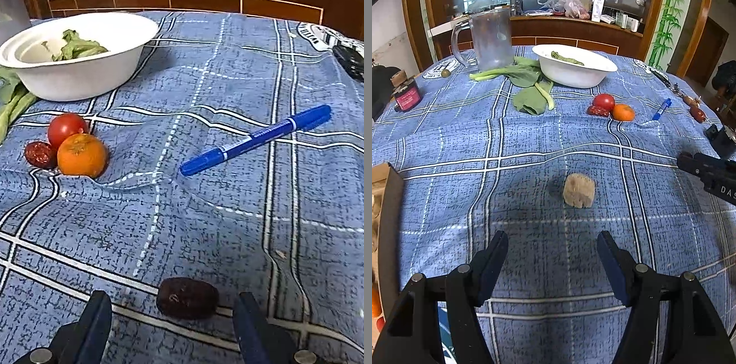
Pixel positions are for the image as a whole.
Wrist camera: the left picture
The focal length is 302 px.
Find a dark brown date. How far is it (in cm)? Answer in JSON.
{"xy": [188, 299], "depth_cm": 12.3}
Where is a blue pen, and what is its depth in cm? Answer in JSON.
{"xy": [256, 140], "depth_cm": 19.2}
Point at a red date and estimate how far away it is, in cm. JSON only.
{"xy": [40, 154], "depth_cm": 19.2}
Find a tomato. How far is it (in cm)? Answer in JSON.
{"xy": [67, 129], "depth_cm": 19.2}
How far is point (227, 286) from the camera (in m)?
0.134
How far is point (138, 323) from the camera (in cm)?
13.2
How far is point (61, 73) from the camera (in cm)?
20.4
